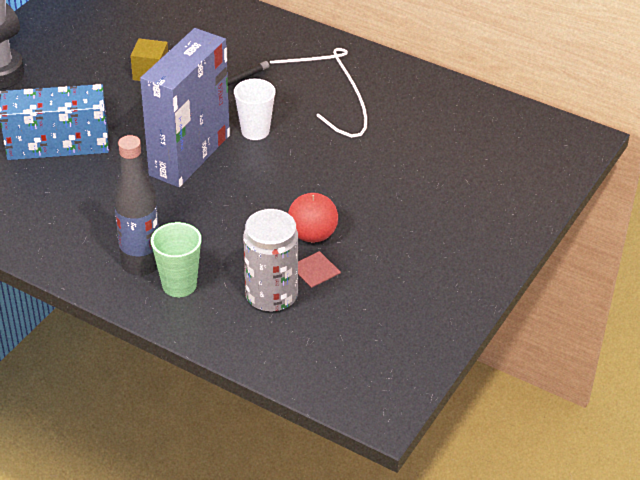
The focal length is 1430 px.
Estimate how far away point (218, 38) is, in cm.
222.9
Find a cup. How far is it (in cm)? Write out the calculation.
Position in the image: (177, 257)
Opposite edges: (176, 223), (176, 296)
Size in pixels = 296 - 223 = 73 px
Actual size: about 10.6 cm
Distance from the camera = focal length * actual size / size in pixels = 1430 * 10.6 / 73 = 207.6 cm
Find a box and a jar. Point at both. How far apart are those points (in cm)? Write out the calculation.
Box: at (54, 122), depth: about 227.1 cm
Jar: at (271, 260), depth: about 199.7 cm
Gap across the image: about 41.3 cm
Depth gap = 227.1 - 199.7 = 27.4 cm
Straight-line distance = sqrt(gap across the image^2 + depth gap^2) = sqrt(41.3^2 + 27.4^2) = 49.6 cm
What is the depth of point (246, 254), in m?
2.018
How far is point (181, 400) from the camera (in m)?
2.945
